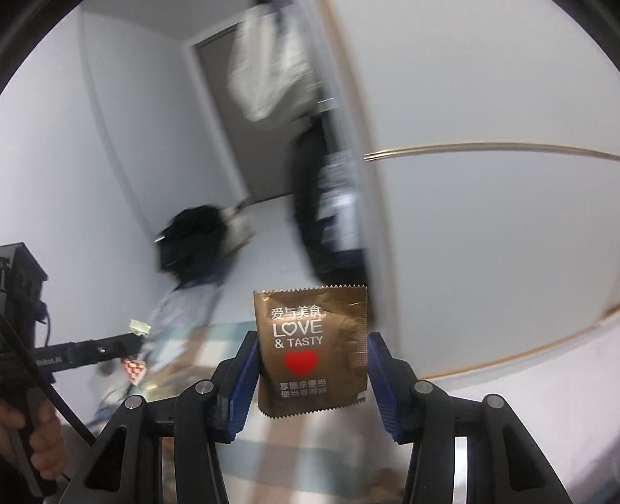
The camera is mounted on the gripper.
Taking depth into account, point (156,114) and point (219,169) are 929 millimetres apart.
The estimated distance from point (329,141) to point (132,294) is 1281 millimetres.
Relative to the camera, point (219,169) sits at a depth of 2293 millimetres.
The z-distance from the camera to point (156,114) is 1430 millimetres.
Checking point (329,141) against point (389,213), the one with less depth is point (389,213).
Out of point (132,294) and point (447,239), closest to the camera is point (447,239).
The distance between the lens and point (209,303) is 1236 millimetres.
